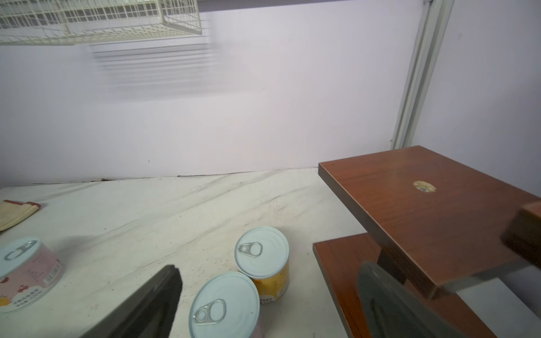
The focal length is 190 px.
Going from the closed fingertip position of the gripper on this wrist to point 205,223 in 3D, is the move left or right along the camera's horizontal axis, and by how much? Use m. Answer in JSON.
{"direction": "left", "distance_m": 0.127}

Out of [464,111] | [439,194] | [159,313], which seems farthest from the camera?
[464,111]

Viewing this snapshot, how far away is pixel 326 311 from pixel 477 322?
16.5 cm

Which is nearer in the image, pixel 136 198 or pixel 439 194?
pixel 439 194

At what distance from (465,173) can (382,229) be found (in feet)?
0.448

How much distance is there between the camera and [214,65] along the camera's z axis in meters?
0.410

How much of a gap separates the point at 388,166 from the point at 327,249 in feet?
0.512

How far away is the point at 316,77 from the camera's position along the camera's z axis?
0.422m

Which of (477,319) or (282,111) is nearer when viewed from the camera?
(477,319)

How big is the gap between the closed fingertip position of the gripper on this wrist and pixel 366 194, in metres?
0.129

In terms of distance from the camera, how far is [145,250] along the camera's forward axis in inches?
13.52

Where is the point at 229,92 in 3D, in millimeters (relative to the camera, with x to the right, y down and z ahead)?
(-86, -154, 436)

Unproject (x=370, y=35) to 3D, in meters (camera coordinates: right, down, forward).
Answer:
(0.212, -0.245, 0.386)

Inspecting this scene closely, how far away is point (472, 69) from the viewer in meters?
0.360

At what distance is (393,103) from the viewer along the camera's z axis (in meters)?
0.448

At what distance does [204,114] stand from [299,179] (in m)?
0.281

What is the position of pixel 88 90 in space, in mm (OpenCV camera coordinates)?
(-412, -159, 437)

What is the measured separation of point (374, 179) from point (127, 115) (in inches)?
21.08

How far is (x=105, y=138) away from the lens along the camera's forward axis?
0.489m

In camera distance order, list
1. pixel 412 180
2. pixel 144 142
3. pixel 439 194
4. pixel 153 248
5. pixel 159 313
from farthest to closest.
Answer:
pixel 144 142, pixel 153 248, pixel 412 180, pixel 439 194, pixel 159 313

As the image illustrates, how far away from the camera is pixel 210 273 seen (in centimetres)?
30.0

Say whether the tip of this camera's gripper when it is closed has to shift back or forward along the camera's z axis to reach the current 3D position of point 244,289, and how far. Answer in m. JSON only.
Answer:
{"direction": "forward", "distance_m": 0.122}

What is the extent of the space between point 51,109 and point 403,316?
2.343 ft

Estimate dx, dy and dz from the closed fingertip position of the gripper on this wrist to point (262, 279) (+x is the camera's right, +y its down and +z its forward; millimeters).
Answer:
(-7, 79, 135)

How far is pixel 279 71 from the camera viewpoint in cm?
41.6

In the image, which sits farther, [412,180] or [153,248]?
[153,248]

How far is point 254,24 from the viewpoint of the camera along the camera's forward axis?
0.377 m
